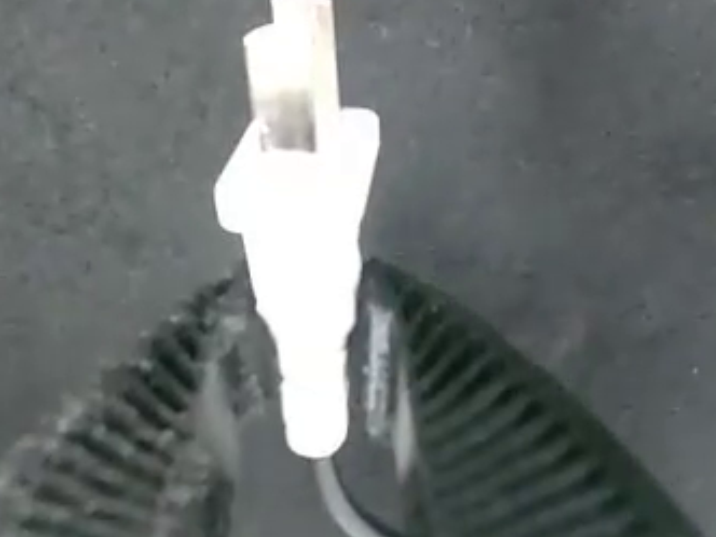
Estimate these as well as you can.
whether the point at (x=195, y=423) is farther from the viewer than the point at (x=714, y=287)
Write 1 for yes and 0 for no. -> 0
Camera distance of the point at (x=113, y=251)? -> 17.6 cm or so.
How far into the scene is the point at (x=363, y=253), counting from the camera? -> 17.9 cm.
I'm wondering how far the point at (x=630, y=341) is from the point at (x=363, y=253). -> It's about 5.7 cm.
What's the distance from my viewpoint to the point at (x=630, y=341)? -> Somewhere near 19.3 cm.
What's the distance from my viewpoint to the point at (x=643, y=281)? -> About 18.6 cm from the camera.
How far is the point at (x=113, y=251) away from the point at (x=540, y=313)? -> About 8.0 cm apart.
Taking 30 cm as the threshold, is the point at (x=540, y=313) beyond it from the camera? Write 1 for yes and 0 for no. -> 0
